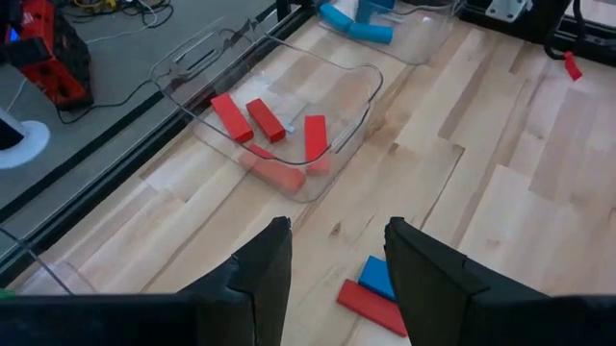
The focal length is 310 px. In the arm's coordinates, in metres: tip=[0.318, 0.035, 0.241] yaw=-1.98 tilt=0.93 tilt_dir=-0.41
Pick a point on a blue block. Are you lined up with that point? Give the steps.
Blue block: pixel (372, 280)
Spot straight below the gripper: (324, 329)
Error right in the image ~ 0.050 m
Error up in the image ~ 0.041 m
Image right, in the arm's axes = (cos(yaw), sin(yaw)) = (cos(-1.98), sin(-1.98)) = (-0.398, -0.917)
Image up, in the arm's axes = (-sin(yaw), cos(yaw)) = (0.917, -0.398)
Move = error right * image right + error up * image up = 0.050 * (-0.398, -0.917) + 0.041 * (0.917, -0.398) = (0.018, -0.062) m
Target = tip + move = (0.318, 0.035) + (0.018, -0.062) = (0.336, -0.027) m
Length of the move = sqrt(0.018**2 + (-0.062)**2) = 0.065 m
Lined up (within 0.02 m)? 0.065 >= 0.02, so no
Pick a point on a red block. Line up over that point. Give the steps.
Red block: pixel (367, 303)
Spot straight below the gripper: (324, 329)
Error right in the image ~ 0.043 m
Error up in the image ~ 0.021 m
Image right, in the arm's axes = (cos(yaw), sin(yaw)) = (cos(-1.98), sin(-1.98)) = (-0.398, -0.917)
Image up, in the arm's axes = (-sin(yaw), cos(yaw)) = (0.917, -0.398)
Move = error right * image right + error up * image up = 0.043 * (-0.398, -0.917) + 0.021 * (0.917, -0.398) = (0.002, -0.048) m
Target = tip + move = (0.318, 0.035) + (0.002, -0.048) = (0.320, -0.013) m
Length of the move = sqrt(0.002**2 + (-0.048)**2) = 0.048 m
Lined up already (within 0.02 m)? 0.048 >= 0.02, so no
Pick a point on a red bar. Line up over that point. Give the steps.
Red bar: pixel (268, 123)
Spot straight below the gripper: (324, 329)
Error right in the image ~ -0.073 m
Error up in the image ~ 0.262 m
Image right, in the arm's axes = (cos(yaw), sin(yaw)) = (cos(-1.98), sin(-1.98)) = (-0.398, -0.917)
Image up, in the arm's axes = (-sin(yaw), cos(yaw)) = (0.917, -0.398)
Move = error right * image right + error up * image up = -0.073 * (-0.398, -0.917) + 0.262 * (0.917, -0.398) = (0.269, -0.037) m
Target = tip + move = (0.318, 0.035) + (0.269, -0.037) = (0.587, -0.002) m
Length of the move = sqrt(0.269**2 + (-0.037)**2) = 0.272 m
Lined up already (within 0.02 m)? 0.272 >= 0.02, so no
